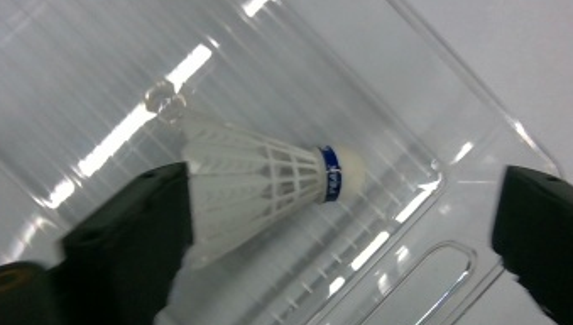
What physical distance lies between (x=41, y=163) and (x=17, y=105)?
0.03 m

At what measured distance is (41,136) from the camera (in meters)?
0.18

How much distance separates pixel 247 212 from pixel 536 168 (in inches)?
6.09

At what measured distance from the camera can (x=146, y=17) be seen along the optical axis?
179 millimetres

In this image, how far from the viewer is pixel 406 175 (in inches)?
7.15

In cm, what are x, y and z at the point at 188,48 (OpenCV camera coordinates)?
(-4.6, -5.4, 17.9)

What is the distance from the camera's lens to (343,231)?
18.0 cm

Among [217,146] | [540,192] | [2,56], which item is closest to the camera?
[540,192]

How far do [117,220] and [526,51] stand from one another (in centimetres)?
20.5

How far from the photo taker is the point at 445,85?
183 millimetres

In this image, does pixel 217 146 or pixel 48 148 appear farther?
pixel 48 148

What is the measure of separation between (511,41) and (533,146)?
5.6 cm

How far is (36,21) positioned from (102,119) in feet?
0.17

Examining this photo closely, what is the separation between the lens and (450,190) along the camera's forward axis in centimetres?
18.3

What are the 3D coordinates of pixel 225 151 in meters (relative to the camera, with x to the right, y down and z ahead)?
(-0.022, -0.004, 0.138)

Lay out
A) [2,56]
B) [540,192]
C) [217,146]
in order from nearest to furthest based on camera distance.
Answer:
[540,192]
[217,146]
[2,56]

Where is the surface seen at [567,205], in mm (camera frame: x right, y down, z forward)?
(58, 9, 71)

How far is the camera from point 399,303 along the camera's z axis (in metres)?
0.18

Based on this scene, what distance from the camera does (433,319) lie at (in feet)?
0.60

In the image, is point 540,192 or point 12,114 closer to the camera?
point 540,192

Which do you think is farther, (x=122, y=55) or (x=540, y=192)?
(x=122, y=55)

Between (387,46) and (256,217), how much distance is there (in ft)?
0.36

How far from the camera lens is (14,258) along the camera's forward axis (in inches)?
6.97
